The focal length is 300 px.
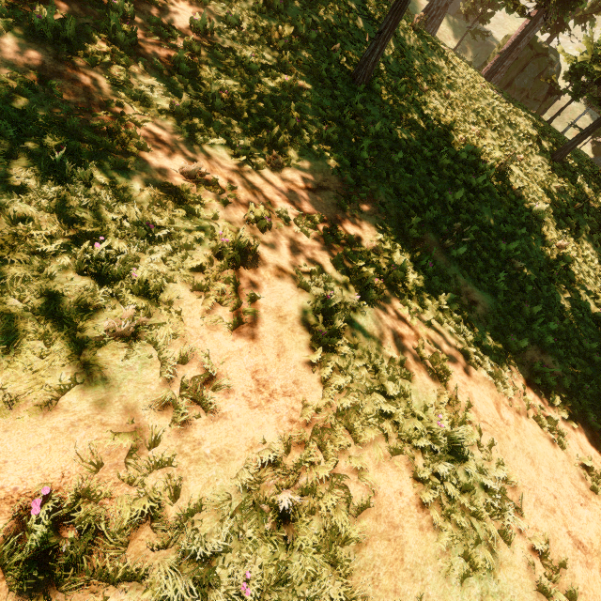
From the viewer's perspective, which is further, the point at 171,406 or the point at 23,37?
the point at 23,37

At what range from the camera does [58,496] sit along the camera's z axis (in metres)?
2.44

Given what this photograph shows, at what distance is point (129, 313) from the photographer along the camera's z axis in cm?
344

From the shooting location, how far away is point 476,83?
14.8 meters

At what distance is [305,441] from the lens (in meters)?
3.44

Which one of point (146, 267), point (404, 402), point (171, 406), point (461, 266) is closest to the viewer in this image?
point (171, 406)

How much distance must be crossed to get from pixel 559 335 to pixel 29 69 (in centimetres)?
1359

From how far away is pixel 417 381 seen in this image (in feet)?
16.0

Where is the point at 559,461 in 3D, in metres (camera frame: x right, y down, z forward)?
(4.71, 2.93, 5.47)

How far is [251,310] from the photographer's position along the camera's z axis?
421cm

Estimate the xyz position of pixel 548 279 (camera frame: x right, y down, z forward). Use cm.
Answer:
(847, -72, 1024)

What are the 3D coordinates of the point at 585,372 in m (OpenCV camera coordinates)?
(7.66, 1.93, 8.08)

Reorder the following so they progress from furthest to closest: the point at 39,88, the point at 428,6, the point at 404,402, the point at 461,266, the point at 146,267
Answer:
1. the point at 428,6
2. the point at 461,266
3. the point at 39,88
4. the point at 404,402
5. the point at 146,267

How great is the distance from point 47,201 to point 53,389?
2.54 m

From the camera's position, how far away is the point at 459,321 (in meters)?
6.58

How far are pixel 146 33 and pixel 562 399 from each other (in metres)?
13.1

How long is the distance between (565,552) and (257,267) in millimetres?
6199

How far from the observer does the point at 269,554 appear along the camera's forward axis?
9.09 ft

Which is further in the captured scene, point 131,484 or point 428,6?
point 428,6

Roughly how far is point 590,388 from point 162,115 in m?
11.8

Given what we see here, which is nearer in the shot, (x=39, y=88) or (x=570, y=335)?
(x=39, y=88)

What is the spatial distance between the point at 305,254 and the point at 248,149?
3019mm

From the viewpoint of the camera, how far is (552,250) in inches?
429
